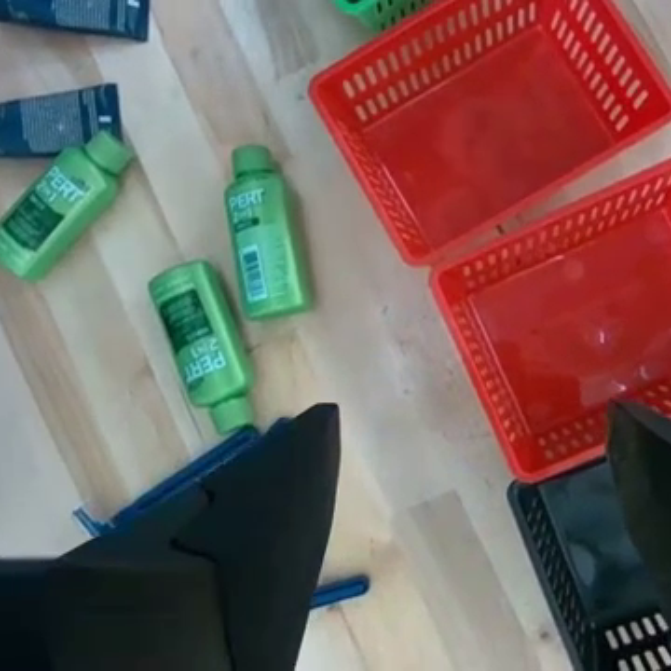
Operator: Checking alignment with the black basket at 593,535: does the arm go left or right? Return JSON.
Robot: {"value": "right"}
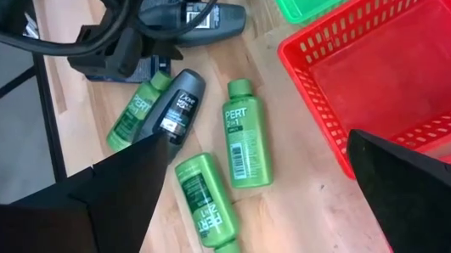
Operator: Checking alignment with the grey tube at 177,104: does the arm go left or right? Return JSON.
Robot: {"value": "left"}
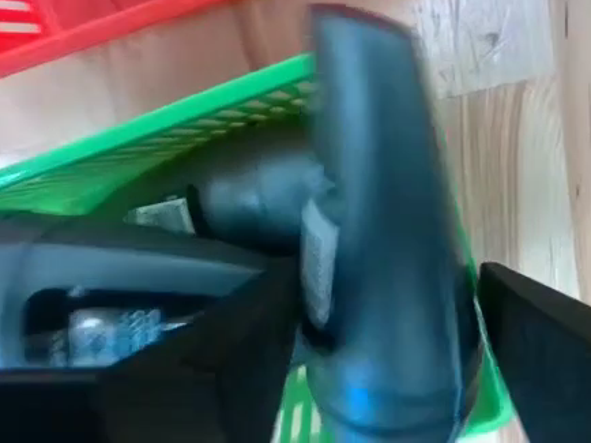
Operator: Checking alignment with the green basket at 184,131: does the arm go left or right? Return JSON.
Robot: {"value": "left"}
